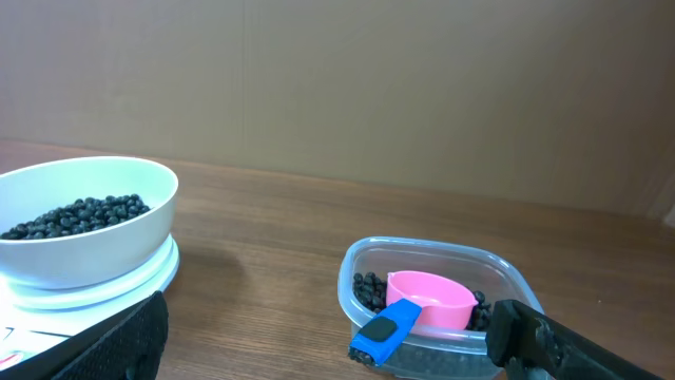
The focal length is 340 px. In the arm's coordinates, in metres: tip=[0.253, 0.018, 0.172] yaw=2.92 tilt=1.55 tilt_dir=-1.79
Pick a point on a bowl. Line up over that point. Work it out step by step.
Bowl: at (78, 260)
Spot straight below the gripper: below the image
Error right in the image: about -0.189 m
Error up in the image: about 0.139 m
Image right, in the arm's axes = (cos(yaw), sin(yaw)) = (cos(2.92), sin(2.92)) = (-0.976, 0.220)
Image up, in the arm's axes = (-sin(yaw), cos(yaw)) = (-0.220, -0.976)
Move = error right * image right + error up * image up = -0.189 * (-0.976, 0.220) + 0.139 * (-0.220, -0.976) = (0.154, -0.177) m
New position = tip + move = (0.253, 0.018) + (0.154, -0.177) = (0.407, -0.159) m
Distance to move = sqrt(0.154^2 + (-0.177)^2) = 0.235 m
Lined up already (within 0.02 m)? 0.235 >= 0.02, so no
